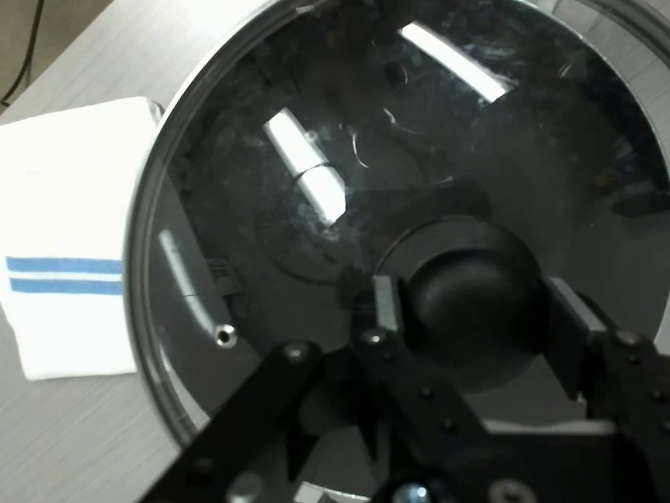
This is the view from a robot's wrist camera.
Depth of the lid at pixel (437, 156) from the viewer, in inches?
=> Roughly 8.1 inches from the viewpoint.
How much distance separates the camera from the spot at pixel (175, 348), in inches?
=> Around 8.8 inches.
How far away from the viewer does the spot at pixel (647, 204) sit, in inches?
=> It's about 7.9 inches away.
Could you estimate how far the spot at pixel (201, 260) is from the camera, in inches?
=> I'd say 8.5 inches.
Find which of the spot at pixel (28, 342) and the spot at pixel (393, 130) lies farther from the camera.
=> The spot at pixel (28, 342), it's more distant.
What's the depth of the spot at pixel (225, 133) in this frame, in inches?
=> Roughly 8.3 inches.
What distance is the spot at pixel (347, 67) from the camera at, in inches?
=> Around 8.0 inches.
